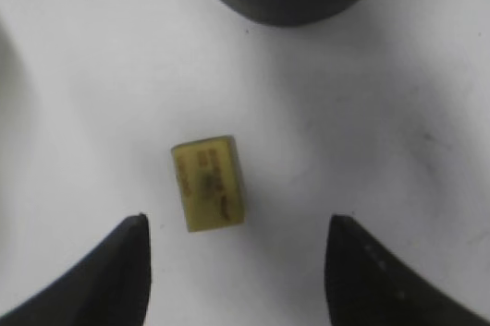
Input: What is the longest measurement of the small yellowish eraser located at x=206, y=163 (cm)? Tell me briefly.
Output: I make the small yellowish eraser located at x=206, y=163 about 3.3 cm.
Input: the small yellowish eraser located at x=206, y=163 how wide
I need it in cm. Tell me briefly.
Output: Maybe 2.2 cm.
